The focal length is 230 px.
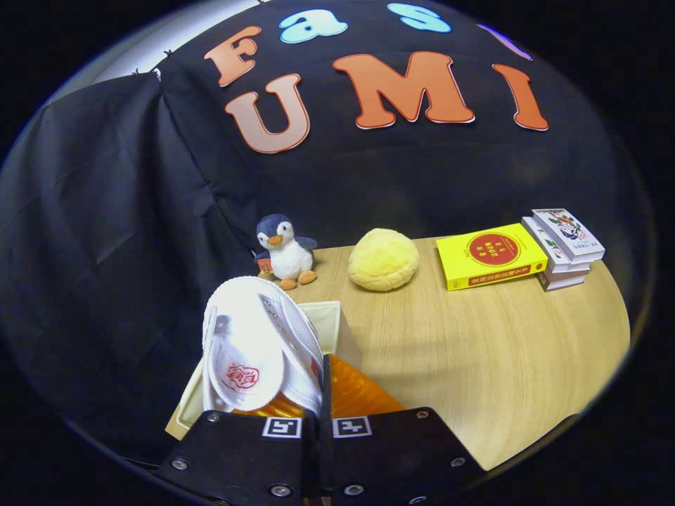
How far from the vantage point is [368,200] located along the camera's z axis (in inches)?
28.69

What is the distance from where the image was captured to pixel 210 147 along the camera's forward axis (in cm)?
71.5

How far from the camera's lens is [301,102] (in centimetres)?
55.0

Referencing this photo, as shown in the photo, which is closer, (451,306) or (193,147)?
(451,306)

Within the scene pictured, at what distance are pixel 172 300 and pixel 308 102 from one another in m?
0.931

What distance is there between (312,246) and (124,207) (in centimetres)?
69.7

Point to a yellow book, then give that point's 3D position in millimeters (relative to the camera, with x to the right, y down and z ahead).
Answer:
(490, 256), at (355, 4, 451)

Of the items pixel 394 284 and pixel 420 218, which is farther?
pixel 420 218

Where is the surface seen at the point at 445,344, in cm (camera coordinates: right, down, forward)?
(20.2, 18.8, 35.9)

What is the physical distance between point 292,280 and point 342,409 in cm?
54.2

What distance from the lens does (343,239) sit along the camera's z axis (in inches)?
33.55

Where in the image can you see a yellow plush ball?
(383,259)

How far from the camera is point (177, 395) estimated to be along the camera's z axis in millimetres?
576

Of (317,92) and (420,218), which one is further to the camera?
(420,218)

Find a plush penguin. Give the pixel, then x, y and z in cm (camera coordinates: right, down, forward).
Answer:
[285,253], at (-13.1, 0.1, 57.8)

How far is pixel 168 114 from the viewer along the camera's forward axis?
0.581 meters

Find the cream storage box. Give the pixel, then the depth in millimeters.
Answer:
(329, 316), 304 millimeters

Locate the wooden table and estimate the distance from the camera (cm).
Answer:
[492, 351], 30.9 cm

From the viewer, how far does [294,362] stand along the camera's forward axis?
4.42 inches

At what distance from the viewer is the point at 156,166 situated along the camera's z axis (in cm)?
63.5

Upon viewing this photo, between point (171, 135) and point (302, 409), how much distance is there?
1058 millimetres

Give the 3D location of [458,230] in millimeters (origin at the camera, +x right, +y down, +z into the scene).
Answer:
(403, -90, 693)

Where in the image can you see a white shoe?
(253, 344)
